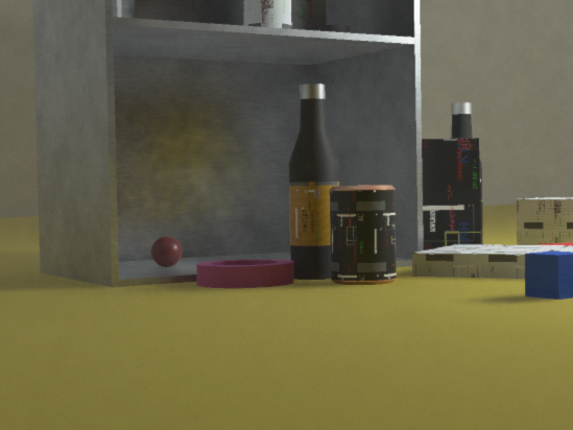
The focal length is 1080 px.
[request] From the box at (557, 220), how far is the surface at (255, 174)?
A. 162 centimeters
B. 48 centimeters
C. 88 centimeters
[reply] B
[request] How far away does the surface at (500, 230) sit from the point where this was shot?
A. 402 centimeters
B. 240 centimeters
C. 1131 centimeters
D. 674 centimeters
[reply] B
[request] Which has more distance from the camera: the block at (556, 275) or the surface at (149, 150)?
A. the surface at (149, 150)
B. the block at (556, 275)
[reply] A
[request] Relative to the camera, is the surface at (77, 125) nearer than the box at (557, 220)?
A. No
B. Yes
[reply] B
